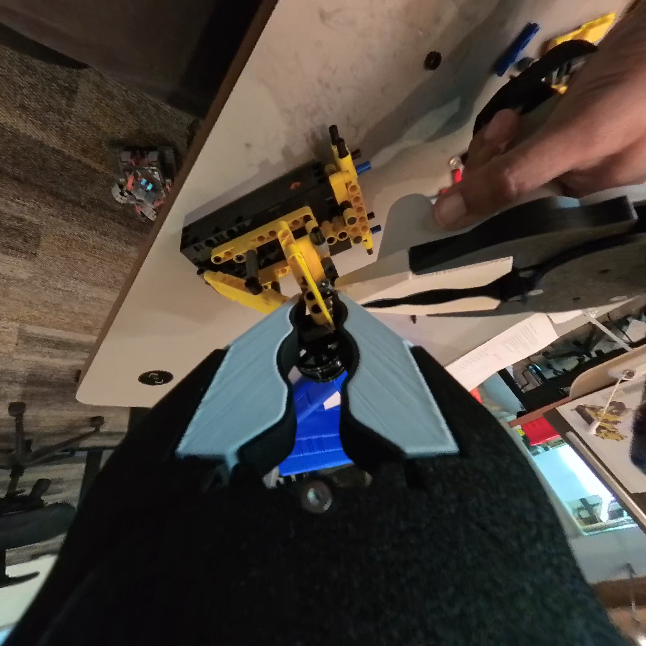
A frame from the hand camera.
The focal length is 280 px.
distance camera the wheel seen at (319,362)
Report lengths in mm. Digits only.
139
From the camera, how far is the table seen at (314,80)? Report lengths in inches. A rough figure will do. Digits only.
6
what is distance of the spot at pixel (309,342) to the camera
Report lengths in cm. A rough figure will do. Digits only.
14
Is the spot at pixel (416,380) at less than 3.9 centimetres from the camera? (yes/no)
no
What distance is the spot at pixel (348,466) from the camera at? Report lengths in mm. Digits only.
1869
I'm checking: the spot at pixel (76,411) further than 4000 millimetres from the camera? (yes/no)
no
